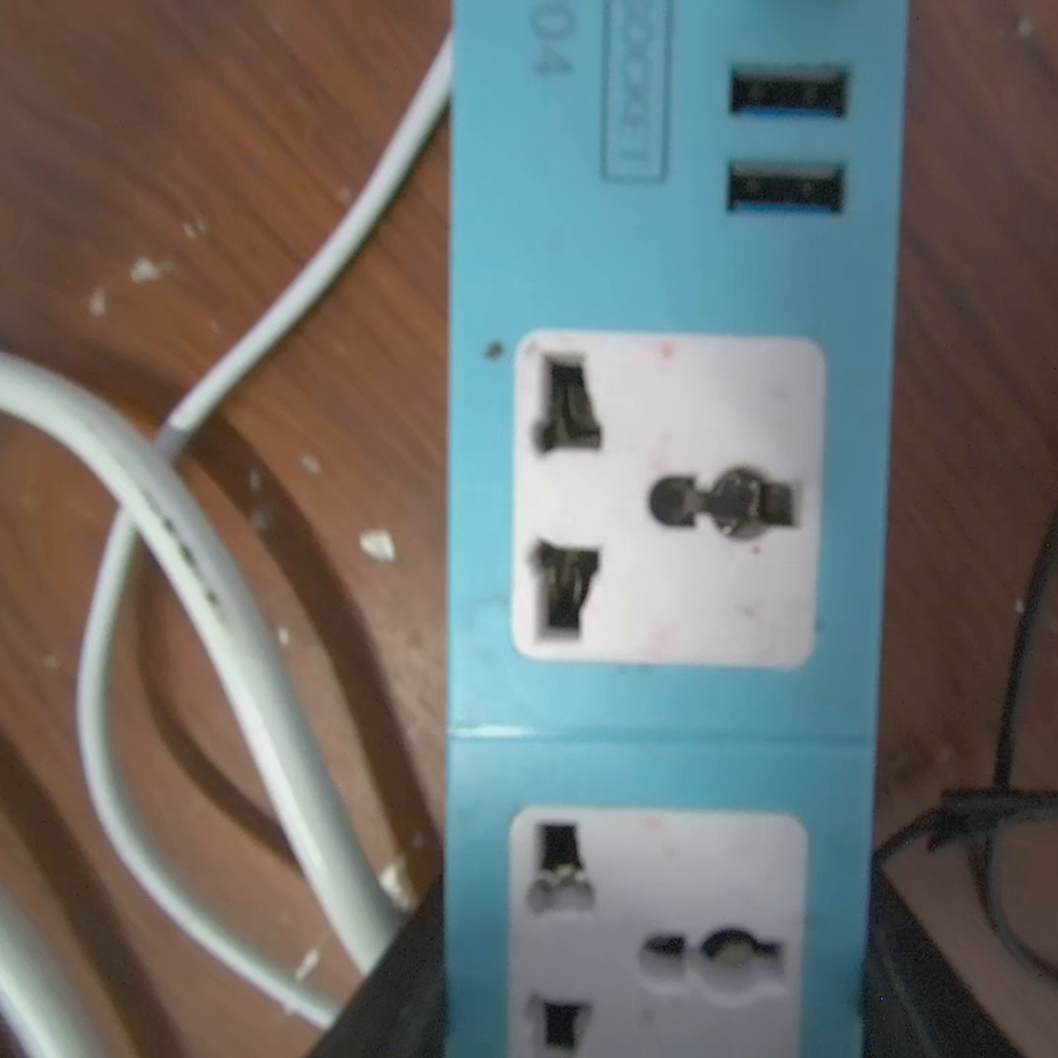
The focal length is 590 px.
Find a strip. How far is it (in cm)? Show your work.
Pixel: (674, 273)
Edge pixels: (449, 526), (885, 531)
Size in pixels = √((885 - 449)² + (531 - 526)²) = 436 px
Physical size ≈ 4.5 cm
Depth = focal length × physical size / size in pixels = 590 × 4.5 / 436 = 6.1 cm
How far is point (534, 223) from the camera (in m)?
0.061
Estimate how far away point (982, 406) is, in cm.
9.8
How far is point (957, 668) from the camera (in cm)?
10.0
